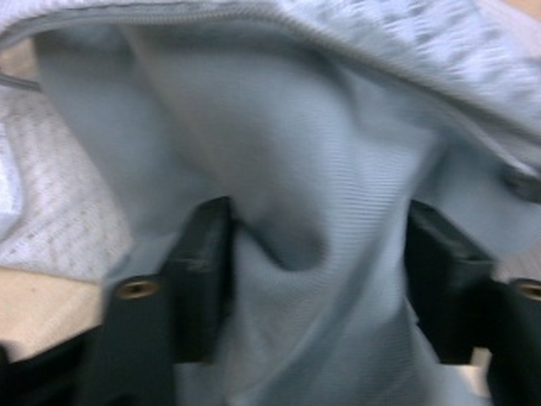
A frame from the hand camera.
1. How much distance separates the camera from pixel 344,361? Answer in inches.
3.3 in
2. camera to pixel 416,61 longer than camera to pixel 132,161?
No
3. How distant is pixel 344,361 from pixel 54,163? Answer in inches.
5.3 in
